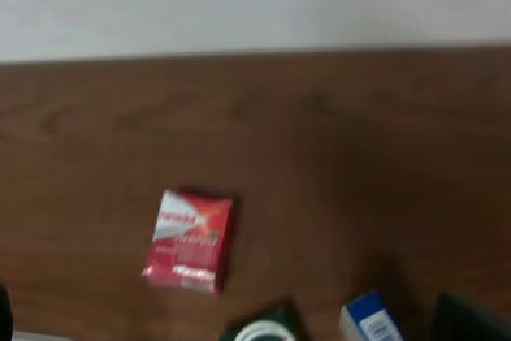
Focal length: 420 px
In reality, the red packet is 7.0cm wide.
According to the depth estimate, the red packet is 38.5cm from the camera.
